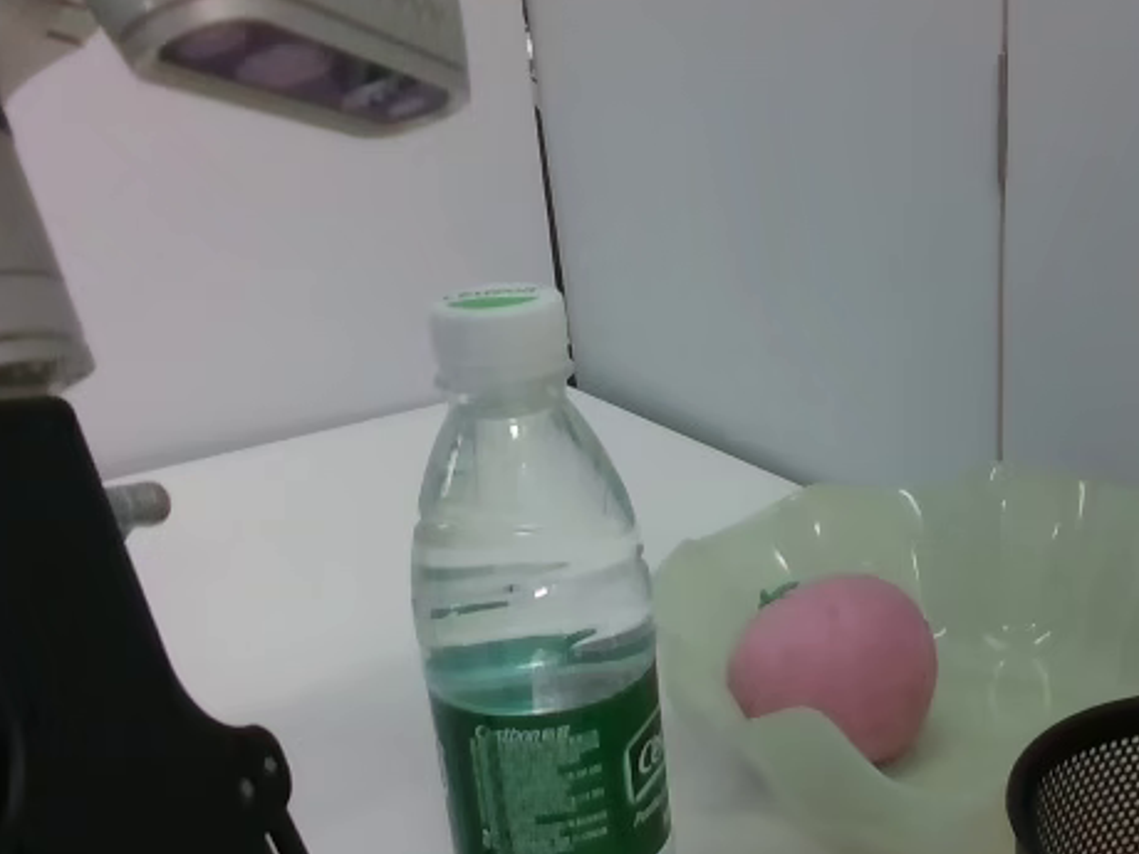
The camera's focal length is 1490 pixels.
Of the pale green fruit plate and the bottle, the lower depth value goes to the bottle.
A grasp on the white cap requires a jaw opening of about 0.031 metres.
The distance from the pale green fruit plate at x=1070, y=595 to the bottle at x=531, y=573 is 0.249 metres.
The depth of the white cap is 0.340 metres.
